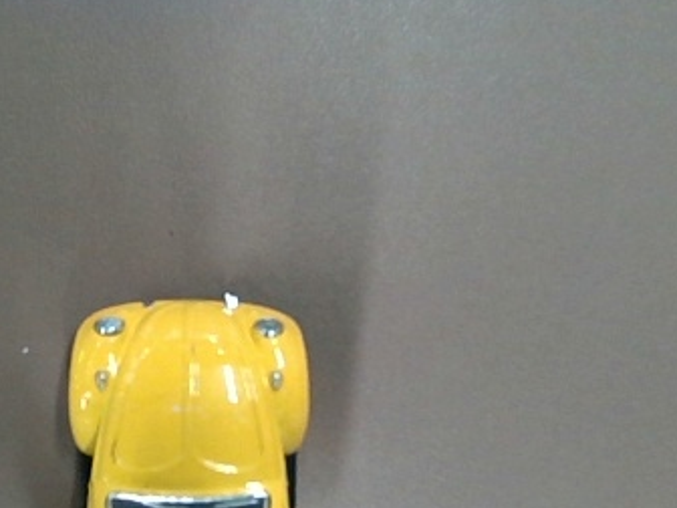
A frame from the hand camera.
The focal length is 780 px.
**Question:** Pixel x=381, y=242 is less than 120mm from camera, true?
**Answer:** No

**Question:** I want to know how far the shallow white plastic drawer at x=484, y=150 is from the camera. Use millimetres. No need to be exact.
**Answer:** Not in view

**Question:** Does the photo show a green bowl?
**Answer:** No

